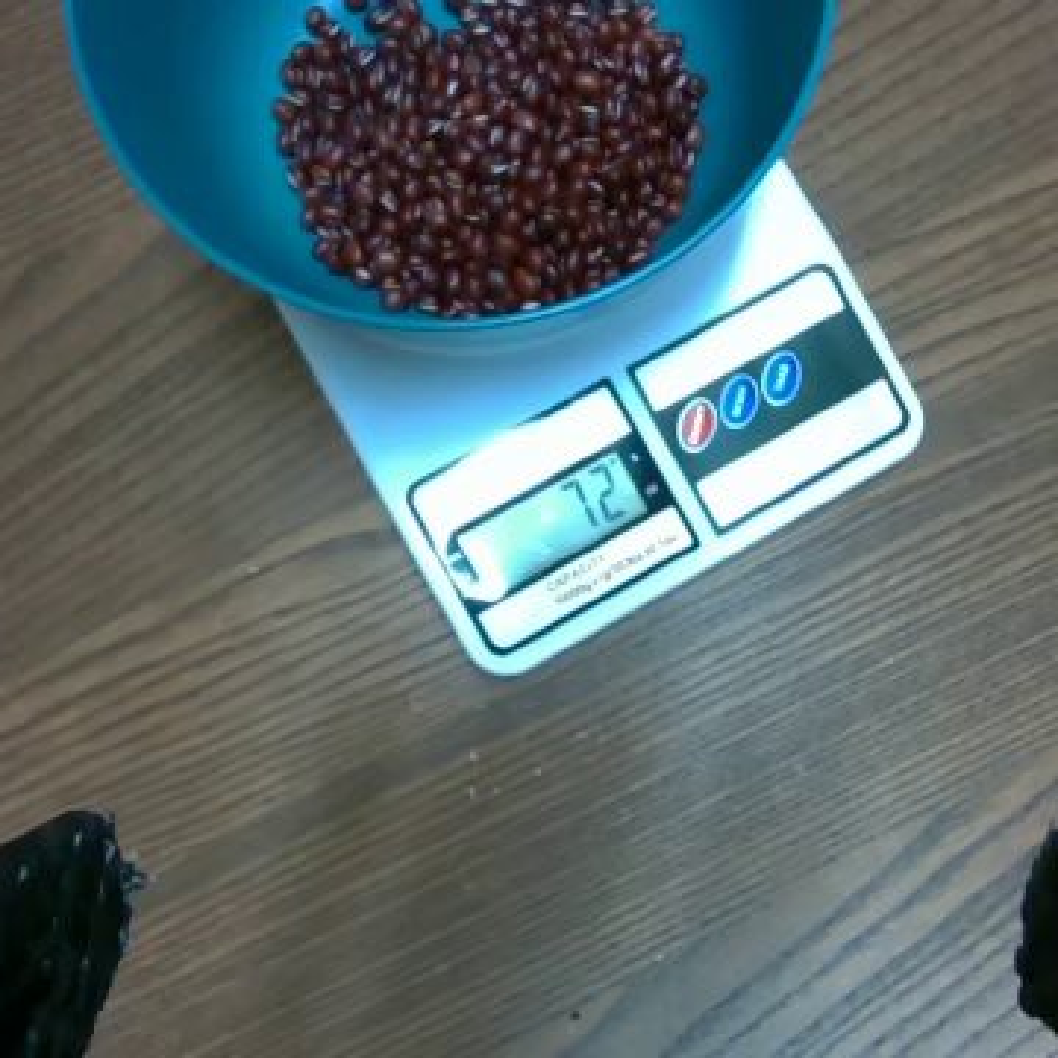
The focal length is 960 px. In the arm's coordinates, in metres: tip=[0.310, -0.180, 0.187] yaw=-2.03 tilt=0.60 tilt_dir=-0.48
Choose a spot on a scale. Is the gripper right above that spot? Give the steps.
Scale: at (648, 501)
Going straight down, the gripper lands at: (580, 733)
Error right in the image: about 0.019 m
Error up in the image: about 0.067 m
Image right, in the arm's axes = (cos(yaw), sin(yaw)) = (cos(-2.03), sin(-2.03)) = (-0.443, -0.896)
Image up, in the arm's axes = (-sin(yaw), cos(yaw)) = (0.896, -0.443)
Move = error right * image right + error up * image up = 0.019 * (-0.443, -0.896) + 0.067 * (0.896, -0.443) = (0.052, -0.047) m
Target = tip + move = (0.310, -0.180) + (0.052, -0.047) = (0.362, -0.227) m
Length of the move = sqrt(0.052^2 + (-0.047)^2) = 0.070 m
Lined up (within 0.02 m)? 0.070 >= 0.02, so no
